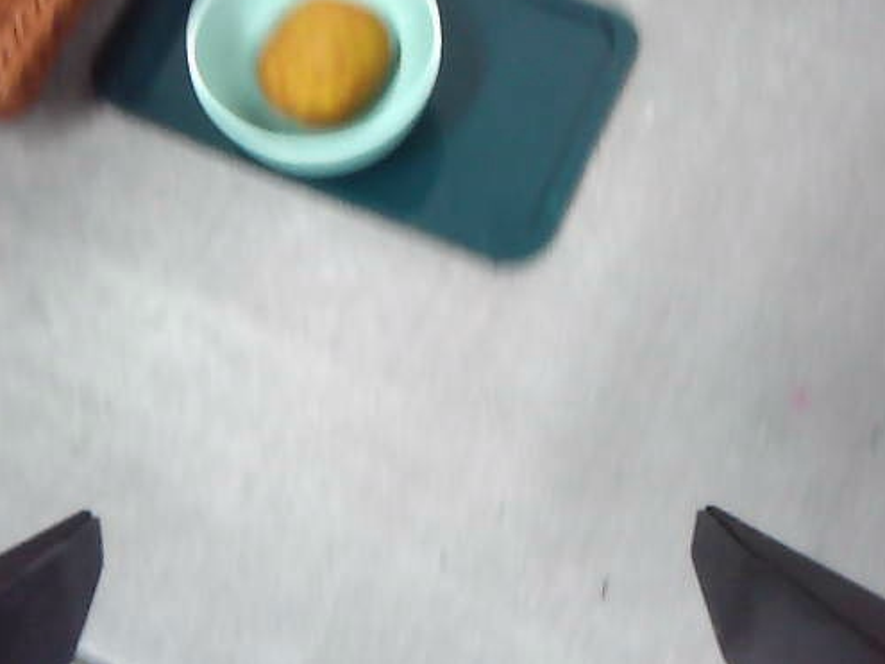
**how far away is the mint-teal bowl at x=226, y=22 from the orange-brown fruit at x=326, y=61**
0.056 metres

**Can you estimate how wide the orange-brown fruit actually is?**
0.058 metres

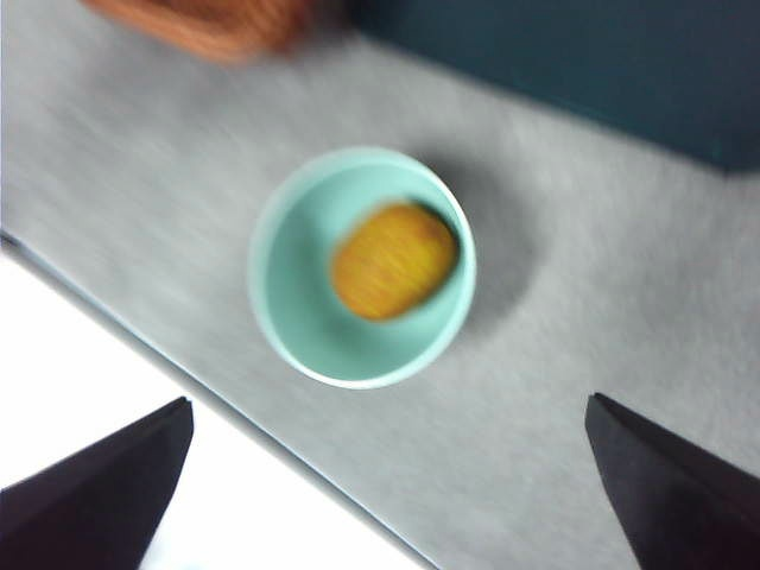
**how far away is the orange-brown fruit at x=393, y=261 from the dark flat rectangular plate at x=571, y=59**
0.148 metres

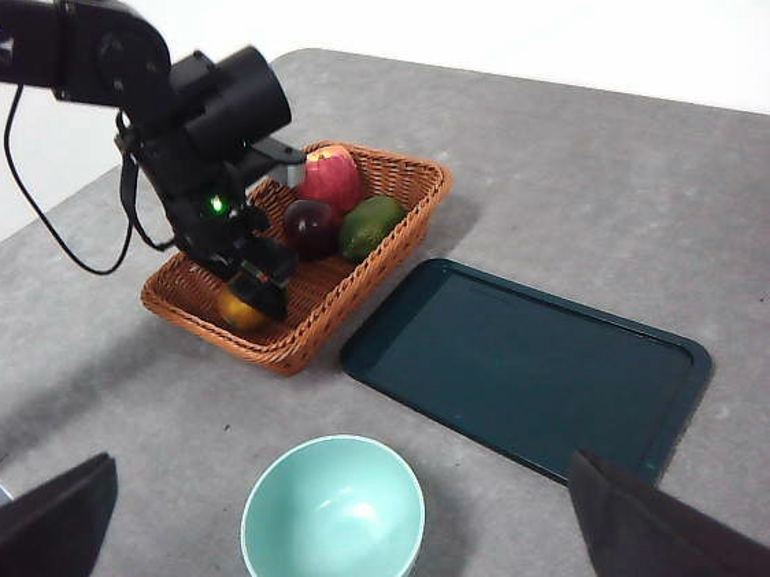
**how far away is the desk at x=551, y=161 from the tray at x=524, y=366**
0.302 metres

